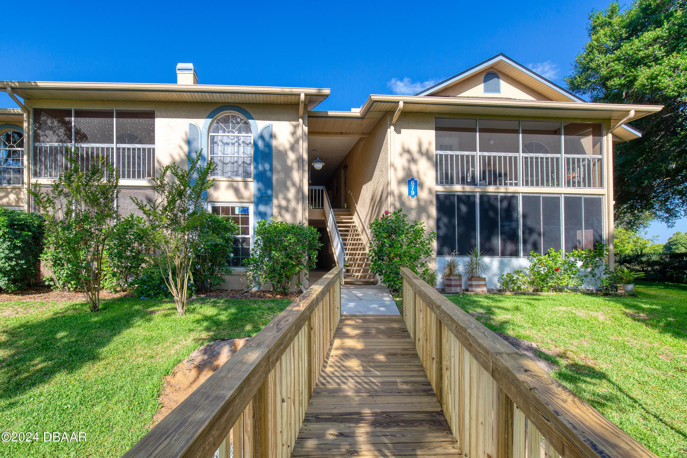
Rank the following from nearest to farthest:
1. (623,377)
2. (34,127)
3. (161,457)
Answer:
1. (161,457)
2. (623,377)
3. (34,127)

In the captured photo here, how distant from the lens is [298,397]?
237cm

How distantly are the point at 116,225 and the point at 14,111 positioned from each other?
19.2 ft

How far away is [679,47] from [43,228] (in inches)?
799

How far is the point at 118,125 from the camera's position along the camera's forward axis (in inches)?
352

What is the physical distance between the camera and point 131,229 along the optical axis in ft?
24.3

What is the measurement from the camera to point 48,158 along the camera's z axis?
28.1 feet

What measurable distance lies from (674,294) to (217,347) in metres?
12.7

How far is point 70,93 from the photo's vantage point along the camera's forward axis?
8.09 m

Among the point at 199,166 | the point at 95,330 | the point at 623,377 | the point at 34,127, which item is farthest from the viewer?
the point at 34,127

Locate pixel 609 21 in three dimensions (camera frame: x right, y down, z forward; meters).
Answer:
(11.68, -9.10, 14.20)

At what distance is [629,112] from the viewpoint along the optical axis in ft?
29.2

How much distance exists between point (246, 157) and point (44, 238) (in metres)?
4.98

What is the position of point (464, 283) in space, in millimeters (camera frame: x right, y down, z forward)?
(3324, 1505, 8906)

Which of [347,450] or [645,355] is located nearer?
[347,450]

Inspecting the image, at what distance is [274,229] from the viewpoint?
25.1 ft

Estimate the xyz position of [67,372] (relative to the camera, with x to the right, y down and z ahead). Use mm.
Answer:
(-3312, 1720, 3887)

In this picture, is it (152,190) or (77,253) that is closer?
(77,253)

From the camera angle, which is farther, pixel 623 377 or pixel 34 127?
pixel 34 127

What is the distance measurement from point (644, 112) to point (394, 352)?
10.3m

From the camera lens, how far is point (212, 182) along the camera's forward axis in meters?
6.23

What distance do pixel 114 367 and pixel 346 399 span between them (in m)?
3.07

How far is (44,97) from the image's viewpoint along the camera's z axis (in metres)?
8.36
